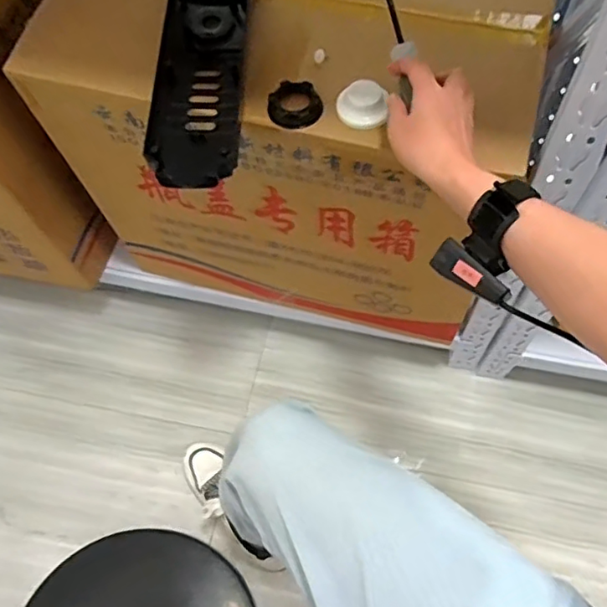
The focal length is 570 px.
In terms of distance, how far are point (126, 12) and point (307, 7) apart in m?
0.231

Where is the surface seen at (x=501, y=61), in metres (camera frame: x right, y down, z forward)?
(0.226, -0.274, 0.660)

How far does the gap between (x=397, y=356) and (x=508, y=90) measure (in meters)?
0.584

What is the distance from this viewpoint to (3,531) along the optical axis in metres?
1.045

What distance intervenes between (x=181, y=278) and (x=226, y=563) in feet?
1.693

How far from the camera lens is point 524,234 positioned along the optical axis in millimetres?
421

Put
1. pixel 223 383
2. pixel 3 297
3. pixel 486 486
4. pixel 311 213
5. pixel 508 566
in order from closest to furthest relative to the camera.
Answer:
pixel 508 566, pixel 311 213, pixel 486 486, pixel 223 383, pixel 3 297

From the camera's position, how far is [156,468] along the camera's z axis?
107.1 centimetres

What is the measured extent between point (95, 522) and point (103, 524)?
0.015m

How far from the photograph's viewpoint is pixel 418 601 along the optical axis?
1.480ft

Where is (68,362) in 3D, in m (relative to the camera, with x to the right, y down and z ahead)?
(-0.473, 0.121, 1.187)

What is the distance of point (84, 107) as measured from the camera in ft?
2.304

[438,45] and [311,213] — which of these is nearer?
[438,45]

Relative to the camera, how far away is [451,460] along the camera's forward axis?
1.048 meters

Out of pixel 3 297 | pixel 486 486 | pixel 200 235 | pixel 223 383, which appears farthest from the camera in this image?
pixel 3 297

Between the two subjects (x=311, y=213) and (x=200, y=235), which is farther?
(x=200, y=235)

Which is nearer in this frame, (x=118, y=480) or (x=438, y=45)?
(x=438, y=45)

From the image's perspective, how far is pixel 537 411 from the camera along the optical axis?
41.42 inches

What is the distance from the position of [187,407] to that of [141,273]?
0.270m

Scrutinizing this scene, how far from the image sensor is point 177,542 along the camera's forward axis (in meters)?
0.952

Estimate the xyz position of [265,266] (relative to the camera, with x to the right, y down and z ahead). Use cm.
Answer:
(-5.9, -5.7, 93.0)

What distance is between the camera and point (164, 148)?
1.976ft

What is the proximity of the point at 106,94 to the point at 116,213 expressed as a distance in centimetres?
26.3
